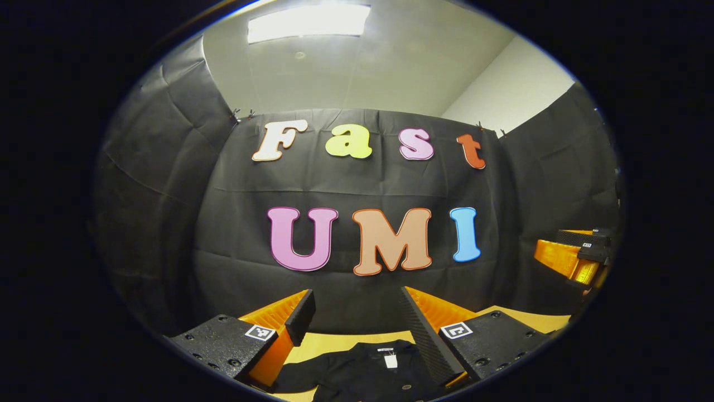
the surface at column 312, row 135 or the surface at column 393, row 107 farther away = the surface at column 393, row 107
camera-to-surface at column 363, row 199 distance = 75.3 cm
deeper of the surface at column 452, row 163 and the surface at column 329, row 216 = the surface at column 452, row 163
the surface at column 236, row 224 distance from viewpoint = 68.5 cm
